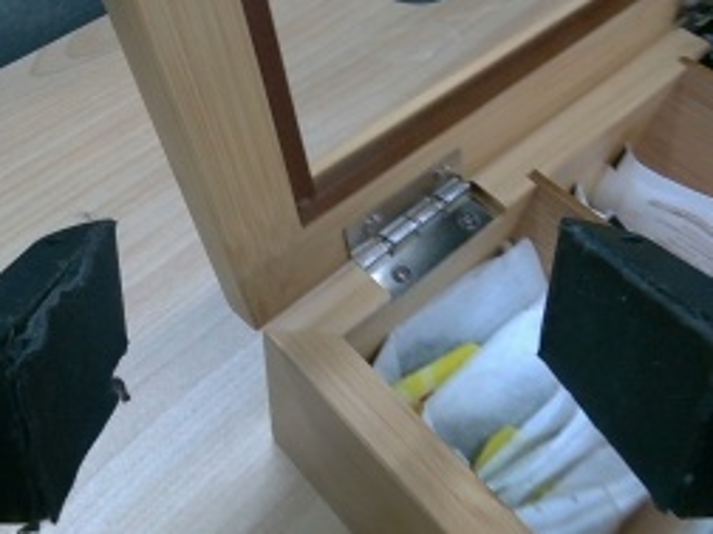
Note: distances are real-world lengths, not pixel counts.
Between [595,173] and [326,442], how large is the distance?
118 mm

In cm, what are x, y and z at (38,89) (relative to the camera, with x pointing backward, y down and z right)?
(-26.9, -8.2, -14.6)

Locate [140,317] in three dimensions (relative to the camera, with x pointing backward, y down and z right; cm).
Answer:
(-21.0, 1.8, -7.7)

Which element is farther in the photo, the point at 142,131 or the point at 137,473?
the point at 142,131

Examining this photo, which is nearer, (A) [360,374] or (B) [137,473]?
(A) [360,374]

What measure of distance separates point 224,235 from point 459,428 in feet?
0.259

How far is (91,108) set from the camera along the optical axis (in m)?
0.265

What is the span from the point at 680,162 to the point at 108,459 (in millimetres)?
202

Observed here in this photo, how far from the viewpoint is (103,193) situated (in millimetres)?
239

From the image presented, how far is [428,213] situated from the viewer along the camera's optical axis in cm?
15.1

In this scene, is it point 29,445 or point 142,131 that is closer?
point 29,445

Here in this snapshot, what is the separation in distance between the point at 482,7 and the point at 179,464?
0.879 ft

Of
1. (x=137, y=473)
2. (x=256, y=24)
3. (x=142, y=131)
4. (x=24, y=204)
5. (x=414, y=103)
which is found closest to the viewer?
(x=256, y=24)

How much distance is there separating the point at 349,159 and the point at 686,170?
12.4cm

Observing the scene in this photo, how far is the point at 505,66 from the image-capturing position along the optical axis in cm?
16.1

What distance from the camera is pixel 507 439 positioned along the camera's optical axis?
156 millimetres

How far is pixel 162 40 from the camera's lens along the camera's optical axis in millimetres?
90

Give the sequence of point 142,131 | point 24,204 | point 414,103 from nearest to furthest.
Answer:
point 414,103 → point 24,204 → point 142,131

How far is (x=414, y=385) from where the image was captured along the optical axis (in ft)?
0.510

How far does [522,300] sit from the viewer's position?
169 millimetres

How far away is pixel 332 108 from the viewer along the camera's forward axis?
10.86 inches

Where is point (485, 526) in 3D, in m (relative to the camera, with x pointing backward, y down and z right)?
(-0.113, 0.047, 0.023)
